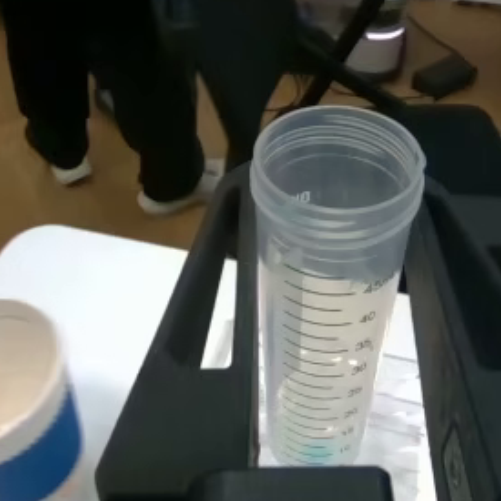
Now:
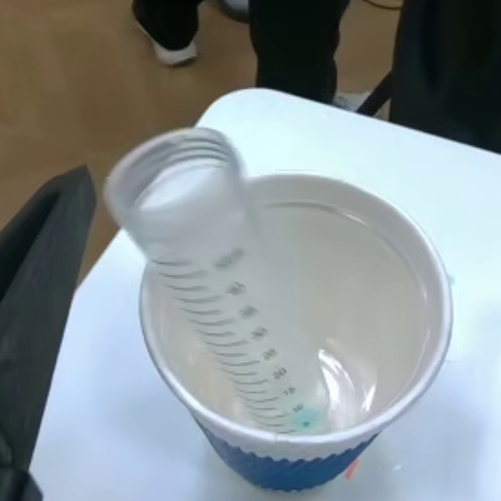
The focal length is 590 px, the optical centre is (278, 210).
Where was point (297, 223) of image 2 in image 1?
out of view
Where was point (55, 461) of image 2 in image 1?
out of view
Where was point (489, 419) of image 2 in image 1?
hidden
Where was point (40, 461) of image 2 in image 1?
out of view
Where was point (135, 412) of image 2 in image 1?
out of view
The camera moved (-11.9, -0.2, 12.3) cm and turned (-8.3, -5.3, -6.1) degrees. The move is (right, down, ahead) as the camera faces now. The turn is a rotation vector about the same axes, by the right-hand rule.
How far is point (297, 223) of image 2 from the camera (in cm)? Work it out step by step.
Match in image 1: out of view, so can't triangulate
Estimated depth ≈ 17.4 cm
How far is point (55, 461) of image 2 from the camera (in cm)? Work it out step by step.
Match in image 1: out of view, so can't triangulate
Estimated depth ≈ 20.3 cm
